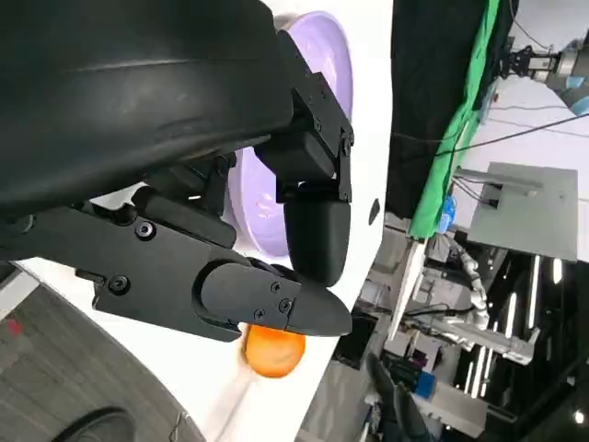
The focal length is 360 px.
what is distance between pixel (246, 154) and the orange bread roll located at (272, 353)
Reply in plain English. 22.2 centimeters or so.
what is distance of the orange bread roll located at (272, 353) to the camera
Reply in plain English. The orange bread roll located at (272, 353) sits about 38.1 centimeters away.
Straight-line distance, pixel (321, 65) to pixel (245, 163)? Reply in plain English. About 12.9 centimeters apart.
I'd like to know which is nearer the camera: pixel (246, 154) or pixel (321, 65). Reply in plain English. Should be pixel (246, 154).
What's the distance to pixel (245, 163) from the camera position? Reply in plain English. 26.9 centimeters from the camera.
